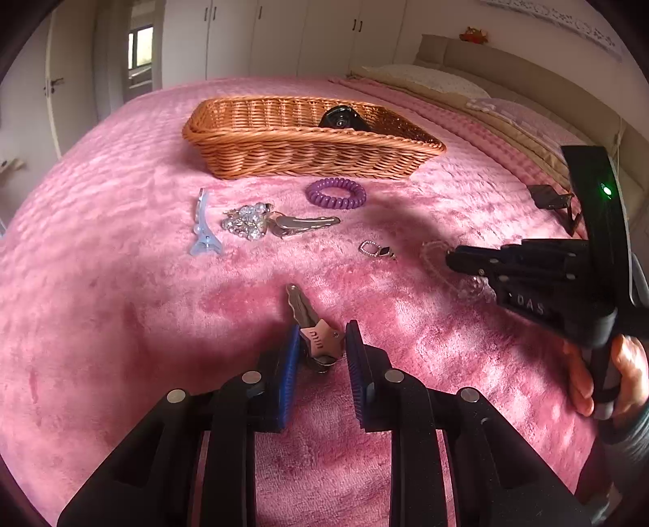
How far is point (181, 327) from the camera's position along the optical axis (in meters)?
0.118

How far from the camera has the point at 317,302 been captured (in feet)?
0.475

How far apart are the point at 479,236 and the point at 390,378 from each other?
0.740 ft

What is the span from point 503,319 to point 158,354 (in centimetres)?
23.3

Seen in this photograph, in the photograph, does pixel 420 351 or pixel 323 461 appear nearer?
pixel 323 461

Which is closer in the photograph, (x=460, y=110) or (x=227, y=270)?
(x=227, y=270)

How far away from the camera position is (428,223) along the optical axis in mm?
226

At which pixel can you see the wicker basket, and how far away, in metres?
(308, 149), 0.216 metres

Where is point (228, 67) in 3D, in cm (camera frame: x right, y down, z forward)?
(-73.7, -155.2, 135.3)

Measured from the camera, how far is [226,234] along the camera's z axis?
17.3 cm

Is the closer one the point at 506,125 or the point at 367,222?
the point at 367,222

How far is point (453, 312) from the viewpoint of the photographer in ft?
0.509

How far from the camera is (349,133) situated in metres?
0.204

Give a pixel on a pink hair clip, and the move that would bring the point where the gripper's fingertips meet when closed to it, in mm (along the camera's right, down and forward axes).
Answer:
[314,330], offset (-5, -3, -8)

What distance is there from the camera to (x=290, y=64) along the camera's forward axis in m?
1.540

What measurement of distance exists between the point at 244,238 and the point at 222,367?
95mm

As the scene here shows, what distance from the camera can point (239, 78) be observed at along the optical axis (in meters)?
0.957

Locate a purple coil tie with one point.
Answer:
(336, 193)

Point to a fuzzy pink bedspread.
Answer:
[121,283]

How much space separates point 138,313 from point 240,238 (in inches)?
3.52

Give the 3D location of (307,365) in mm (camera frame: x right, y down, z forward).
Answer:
(-8, 48, 116)
